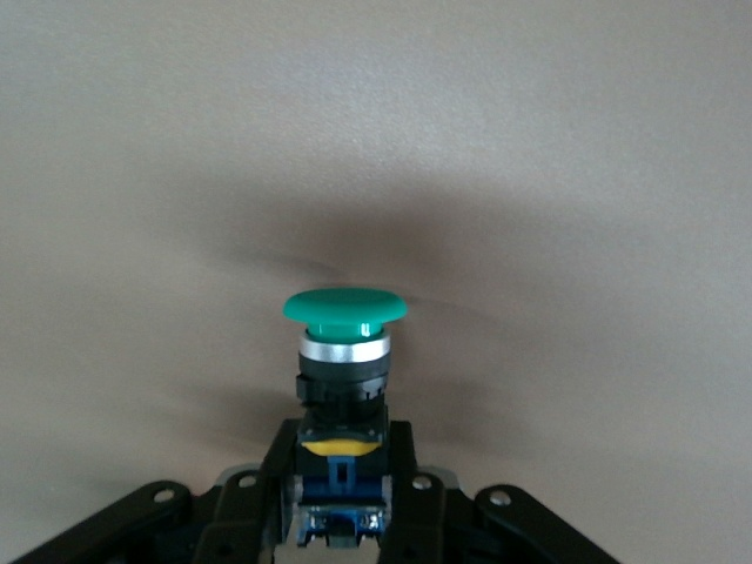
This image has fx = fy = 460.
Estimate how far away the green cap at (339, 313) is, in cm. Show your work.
Actual size ~ 3.9 cm
Edges: (283, 313), (405, 313)
Apparent size = 405 - 283 = 122 px
Distance = focal length * actual size / apparent size = 460 * 3.9 / 122 = 14.7 cm
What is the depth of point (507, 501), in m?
0.107
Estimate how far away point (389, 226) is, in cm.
16.5
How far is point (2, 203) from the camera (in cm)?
17.5
